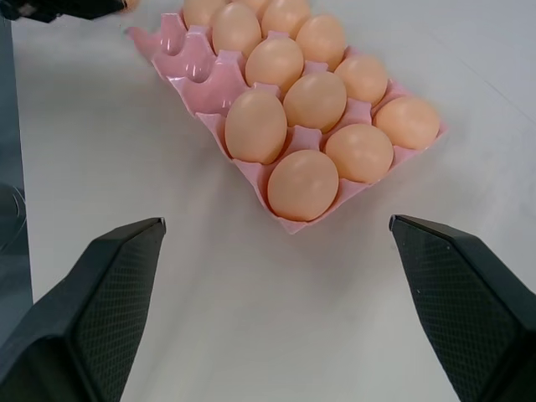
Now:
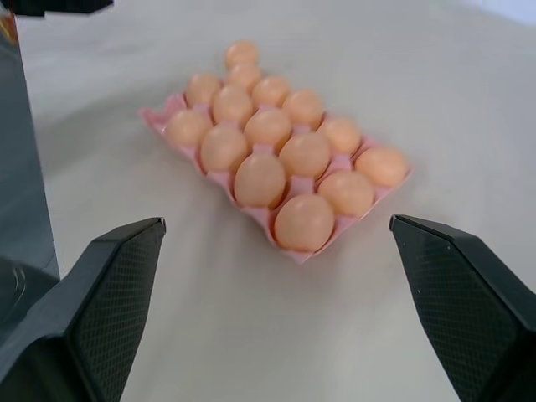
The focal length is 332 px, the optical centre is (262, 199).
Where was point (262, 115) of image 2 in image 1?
[267, 46]
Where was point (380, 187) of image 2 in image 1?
[402, 148]
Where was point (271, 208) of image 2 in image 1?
[267, 163]
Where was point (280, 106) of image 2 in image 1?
[294, 35]
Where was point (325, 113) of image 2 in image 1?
[349, 48]
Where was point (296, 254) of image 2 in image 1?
[288, 222]
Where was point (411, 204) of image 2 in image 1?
[436, 171]
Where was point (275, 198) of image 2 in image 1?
[272, 152]
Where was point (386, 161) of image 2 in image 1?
[414, 116]
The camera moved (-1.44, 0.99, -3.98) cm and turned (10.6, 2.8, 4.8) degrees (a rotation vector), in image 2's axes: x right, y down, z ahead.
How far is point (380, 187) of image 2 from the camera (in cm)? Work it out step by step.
Same point in image 1: (402, 148)
Lens distortion: small
Without the rotation = (402, 148) rotated by (-10.6, -2.8, -4.8) degrees = (379, 200)
Shift in y = 200 - 187 = 13 px
Pixels from centre = 200 - 199 = 1 px
Depth = (focal length × move down - pixels from centre × move ahead) / shift = (332 × 0.99 - 1 × (-3.98)) / 13 = (328.68 - (-3.98)) / 13 = 332.66 / 13 = 25.6 cm
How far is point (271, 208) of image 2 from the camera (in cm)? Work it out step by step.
Same point in image 1: (267, 163)
Lens distortion: small
Without the rotation = (267, 163) rotated by (-10.6, -2.8, -4.8) degrees = (250, 225)
Shift in x = 250 - 271 = -21 px
Pixels from centre = 250 - 262 = -12 px
Depth = (focal length × move right - pixels from centre × move ahead) / shift = (332 × (-1.44) - (-12) × (-3.98)) / (-21) = (-478.08 - 47.76) / (-21) = -525.84 / (-21) = 25.0 cm
